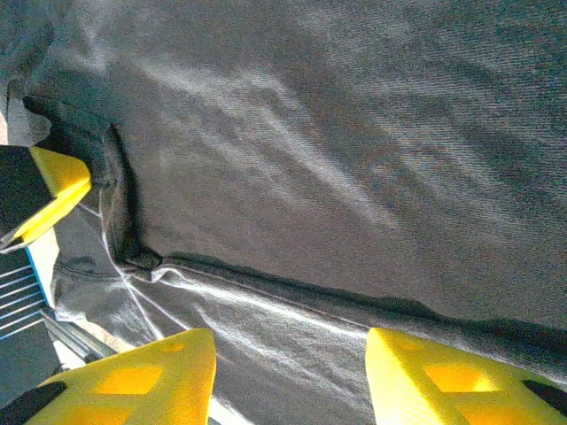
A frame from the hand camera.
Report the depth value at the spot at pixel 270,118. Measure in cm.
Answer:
17.2
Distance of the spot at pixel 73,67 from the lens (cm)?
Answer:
28.1
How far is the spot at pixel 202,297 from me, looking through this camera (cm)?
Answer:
26.6
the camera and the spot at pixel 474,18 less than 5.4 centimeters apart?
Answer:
No
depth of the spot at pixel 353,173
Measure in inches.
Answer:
6.0
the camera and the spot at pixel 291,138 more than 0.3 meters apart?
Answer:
No
